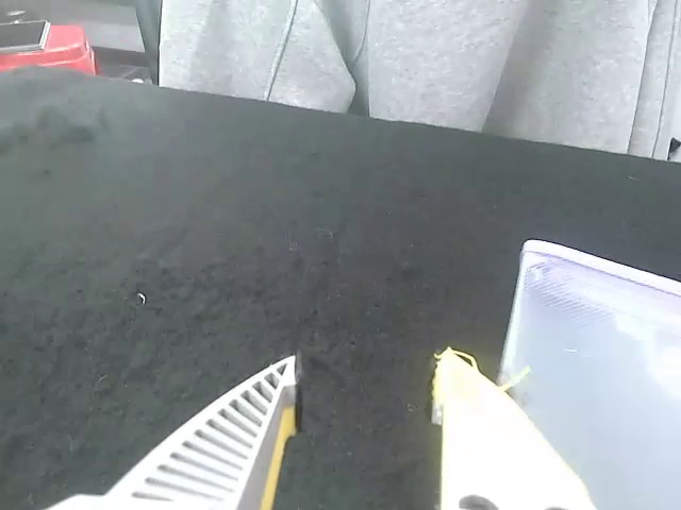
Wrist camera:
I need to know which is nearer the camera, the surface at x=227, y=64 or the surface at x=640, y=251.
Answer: the surface at x=640, y=251
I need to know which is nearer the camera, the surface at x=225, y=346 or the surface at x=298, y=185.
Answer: the surface at x=225, y=346
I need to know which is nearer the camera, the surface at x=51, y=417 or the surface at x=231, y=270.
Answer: the surface at x=51, y=417
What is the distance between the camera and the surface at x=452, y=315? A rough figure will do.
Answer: approx. 271 millimetres
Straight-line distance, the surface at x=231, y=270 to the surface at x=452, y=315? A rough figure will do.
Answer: approx. 135 millimetres
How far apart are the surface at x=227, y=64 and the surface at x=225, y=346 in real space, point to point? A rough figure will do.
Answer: approx. 408 millimetres
